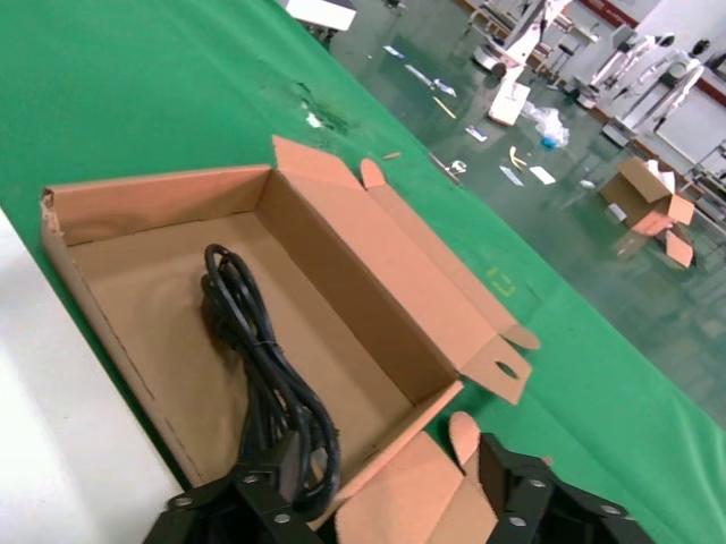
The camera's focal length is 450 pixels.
1. Can you tell if the point at (362, 331) is more than 0.73 m away from the camera?
No
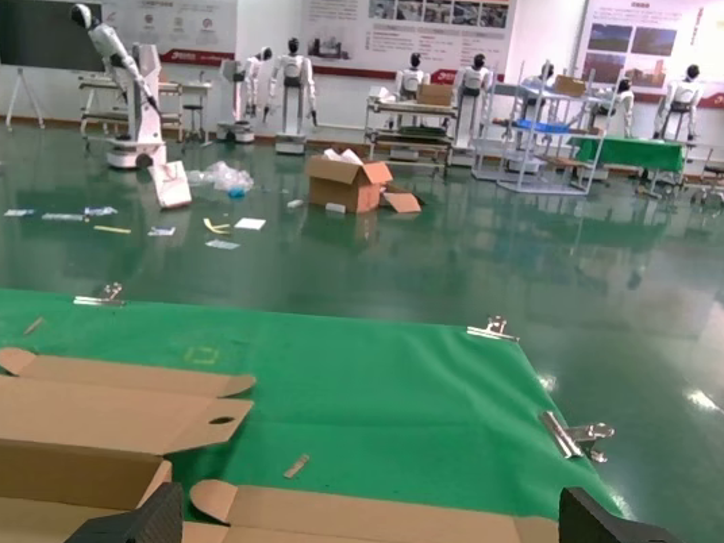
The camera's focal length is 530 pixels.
2. Can you tell if the point at (589, 299) is more than 6 m away from the camera?
No
